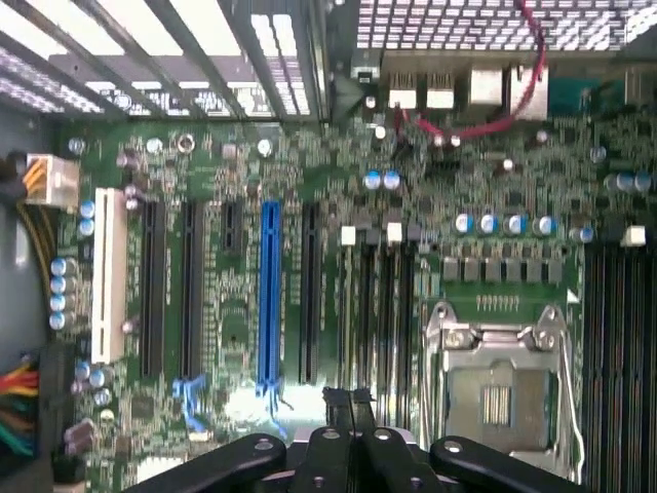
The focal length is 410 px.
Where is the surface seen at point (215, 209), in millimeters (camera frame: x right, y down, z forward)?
(-58, -22, 210)

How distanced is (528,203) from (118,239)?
0.21m

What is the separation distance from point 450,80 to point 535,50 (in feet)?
0.12

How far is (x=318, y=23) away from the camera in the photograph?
120 millimetres

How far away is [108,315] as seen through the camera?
0.20m

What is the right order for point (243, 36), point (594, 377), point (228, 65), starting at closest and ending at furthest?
point (243, 36)
point (228, 65)
point (594, 377)

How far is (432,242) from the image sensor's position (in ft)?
0.68

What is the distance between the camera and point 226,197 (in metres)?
0.21

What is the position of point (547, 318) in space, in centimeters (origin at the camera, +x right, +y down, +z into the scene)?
(11.2, 3.4, 20.4)

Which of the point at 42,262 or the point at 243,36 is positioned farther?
the point at 42,262

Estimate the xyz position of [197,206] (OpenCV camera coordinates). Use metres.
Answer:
(-0.067, -0.023, 0.210)

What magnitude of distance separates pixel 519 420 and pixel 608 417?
45mm

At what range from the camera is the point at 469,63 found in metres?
0.18

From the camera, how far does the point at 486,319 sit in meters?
0.20

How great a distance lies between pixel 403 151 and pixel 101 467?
8.88 inches

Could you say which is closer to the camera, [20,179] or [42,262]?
[20,179]

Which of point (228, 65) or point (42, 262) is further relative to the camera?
point (42, 262)

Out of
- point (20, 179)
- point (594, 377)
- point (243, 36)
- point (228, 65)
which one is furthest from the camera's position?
point (594, 377)

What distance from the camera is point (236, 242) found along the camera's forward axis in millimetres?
204

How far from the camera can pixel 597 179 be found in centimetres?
20.5

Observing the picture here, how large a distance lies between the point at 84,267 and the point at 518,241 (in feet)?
0.74

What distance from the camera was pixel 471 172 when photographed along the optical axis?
20.7cm

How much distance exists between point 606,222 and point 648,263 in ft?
0.09
